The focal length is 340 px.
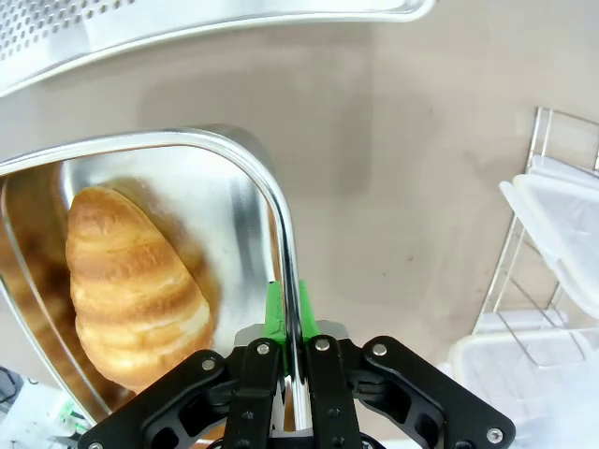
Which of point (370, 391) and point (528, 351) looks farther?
point (528, 351)

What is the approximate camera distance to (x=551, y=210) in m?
0.18

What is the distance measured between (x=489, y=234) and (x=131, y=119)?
31.9 cm

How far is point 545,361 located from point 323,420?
1.007 feet

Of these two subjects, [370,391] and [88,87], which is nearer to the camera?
[370,391]

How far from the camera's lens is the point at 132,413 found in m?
0.07

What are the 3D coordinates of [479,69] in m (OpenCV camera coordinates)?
(0.136, -0.121, 0.213)

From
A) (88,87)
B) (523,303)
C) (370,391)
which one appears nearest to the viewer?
(370,391)

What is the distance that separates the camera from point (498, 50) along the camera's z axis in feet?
0.67

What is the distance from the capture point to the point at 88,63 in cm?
22.1

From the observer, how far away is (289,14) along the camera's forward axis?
207mm

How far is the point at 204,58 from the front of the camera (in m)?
0.22

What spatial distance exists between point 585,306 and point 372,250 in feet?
0.58

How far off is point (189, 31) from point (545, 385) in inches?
16.81

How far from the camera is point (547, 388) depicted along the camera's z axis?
23.1 cm

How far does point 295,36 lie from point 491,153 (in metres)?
0.18

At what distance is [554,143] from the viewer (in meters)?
0.23

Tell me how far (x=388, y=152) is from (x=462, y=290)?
0.501 feet

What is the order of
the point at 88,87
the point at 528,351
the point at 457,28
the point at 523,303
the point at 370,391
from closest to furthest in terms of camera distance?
1. the point at 370,391
2. the point at 457,28
3. the point at 88,87
4. the point at 528,351
5. the point at 523,303

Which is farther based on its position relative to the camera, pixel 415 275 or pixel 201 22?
pixel 415 275

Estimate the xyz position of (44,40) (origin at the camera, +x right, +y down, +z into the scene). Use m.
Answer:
(-0.233, -0.173, 0.209)

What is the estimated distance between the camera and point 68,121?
0.24 m

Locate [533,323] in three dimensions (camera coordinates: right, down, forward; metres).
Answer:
(0.239, 0.096, 0.283)
